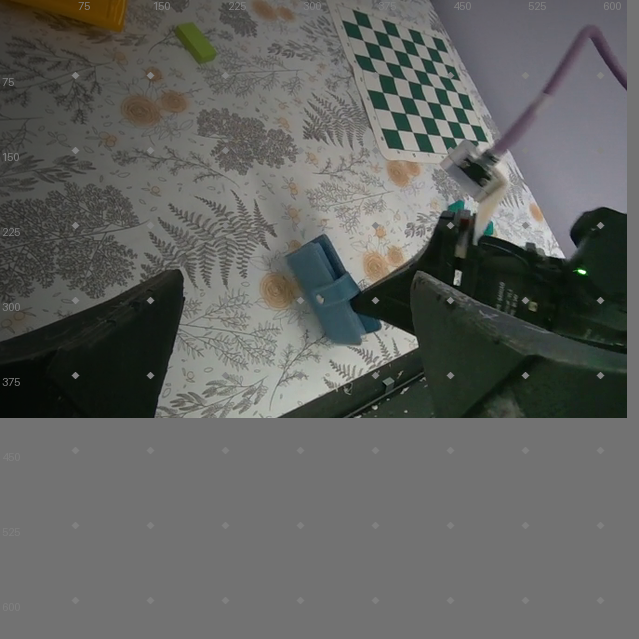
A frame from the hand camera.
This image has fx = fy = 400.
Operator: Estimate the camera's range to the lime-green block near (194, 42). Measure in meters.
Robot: approx. 0.481 meters
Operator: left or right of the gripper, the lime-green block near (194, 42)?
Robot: left
